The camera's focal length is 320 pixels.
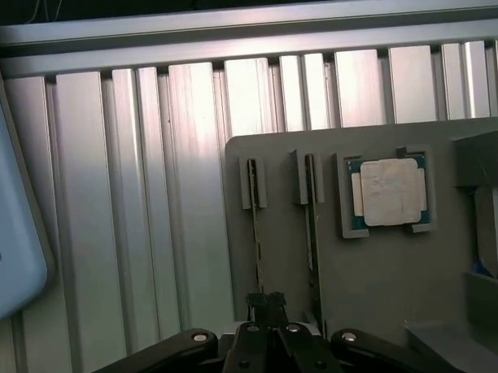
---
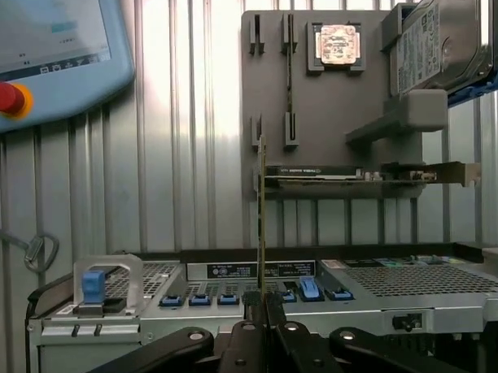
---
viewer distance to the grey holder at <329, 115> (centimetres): 36.6
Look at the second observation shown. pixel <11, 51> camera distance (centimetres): 33.3
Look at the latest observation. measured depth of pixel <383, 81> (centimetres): 36.9
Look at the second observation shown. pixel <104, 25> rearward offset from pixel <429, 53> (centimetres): 4.7
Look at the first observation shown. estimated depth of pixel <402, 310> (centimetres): 22.2
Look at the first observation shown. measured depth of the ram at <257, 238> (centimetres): 20.9
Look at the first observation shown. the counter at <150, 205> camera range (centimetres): 22.6
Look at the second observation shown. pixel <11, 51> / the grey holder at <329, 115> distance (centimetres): 34.6
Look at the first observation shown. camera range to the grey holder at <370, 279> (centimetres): 22.1
